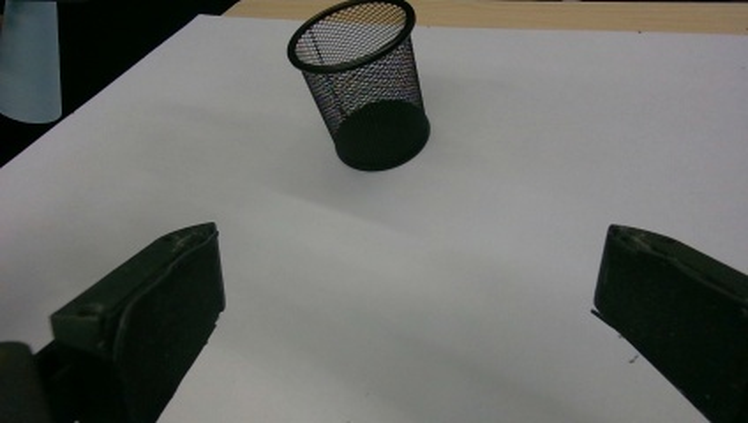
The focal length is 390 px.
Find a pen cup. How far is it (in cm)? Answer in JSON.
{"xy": [390, 133], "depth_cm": 28.4}
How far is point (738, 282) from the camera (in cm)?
6.1
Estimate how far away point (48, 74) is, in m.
0.212
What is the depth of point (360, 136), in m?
0.283
